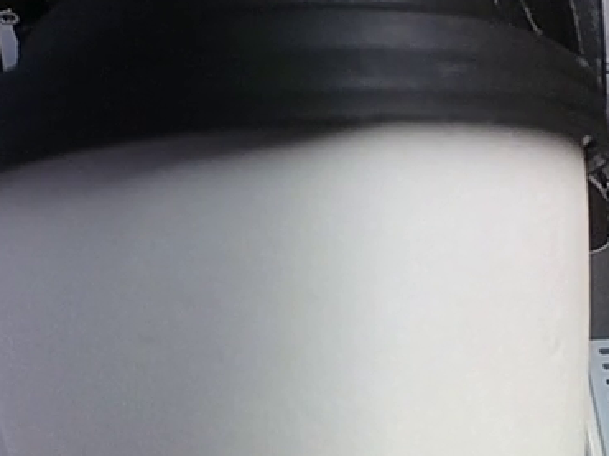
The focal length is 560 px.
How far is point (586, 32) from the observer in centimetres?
6.8

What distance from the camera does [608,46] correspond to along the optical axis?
51.5 cm

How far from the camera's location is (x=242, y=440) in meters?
0.04

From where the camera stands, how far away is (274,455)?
3.6 centimetres

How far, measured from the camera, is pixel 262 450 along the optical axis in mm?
36

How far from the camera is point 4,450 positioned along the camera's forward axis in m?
0.28

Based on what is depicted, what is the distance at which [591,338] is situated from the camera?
1.070 feet

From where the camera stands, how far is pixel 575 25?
2.68 inches
